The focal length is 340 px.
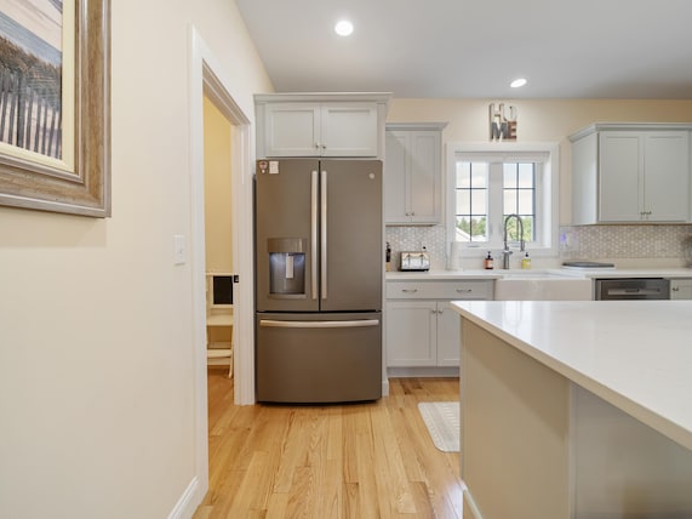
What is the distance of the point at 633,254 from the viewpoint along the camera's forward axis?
11.6ft

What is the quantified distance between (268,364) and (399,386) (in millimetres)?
1161

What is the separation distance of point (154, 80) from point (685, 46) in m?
3.77

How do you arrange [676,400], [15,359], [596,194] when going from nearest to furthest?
[676,400]
[15,359]
[596,194]

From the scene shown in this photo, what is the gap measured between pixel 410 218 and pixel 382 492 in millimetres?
2302

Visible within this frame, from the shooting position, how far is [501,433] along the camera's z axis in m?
1.09

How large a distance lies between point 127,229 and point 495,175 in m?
3.52

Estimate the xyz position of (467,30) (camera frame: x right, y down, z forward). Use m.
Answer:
(0.87, -1.63, 2.42)

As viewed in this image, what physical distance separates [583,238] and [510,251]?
0.78 metres

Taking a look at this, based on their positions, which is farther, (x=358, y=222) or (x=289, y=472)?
(x=358, y=222)

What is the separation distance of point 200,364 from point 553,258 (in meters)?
3.52

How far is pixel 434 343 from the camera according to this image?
9.80 feet

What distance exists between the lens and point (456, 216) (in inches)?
142

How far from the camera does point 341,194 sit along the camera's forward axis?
97.7 inches

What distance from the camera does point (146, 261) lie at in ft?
3.81

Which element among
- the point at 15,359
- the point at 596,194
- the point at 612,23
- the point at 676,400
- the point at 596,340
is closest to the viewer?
the point at 676,400

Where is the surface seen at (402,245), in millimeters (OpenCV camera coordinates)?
(593, -145, 3522)

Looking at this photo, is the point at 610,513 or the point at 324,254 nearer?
the point at 610,513

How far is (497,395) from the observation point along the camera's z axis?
1.12 metres

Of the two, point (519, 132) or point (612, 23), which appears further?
point (519, 132)

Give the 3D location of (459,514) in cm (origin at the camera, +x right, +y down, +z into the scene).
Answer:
(50, 112, 148)

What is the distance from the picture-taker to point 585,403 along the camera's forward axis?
0.75 meters

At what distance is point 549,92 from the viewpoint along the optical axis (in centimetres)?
339
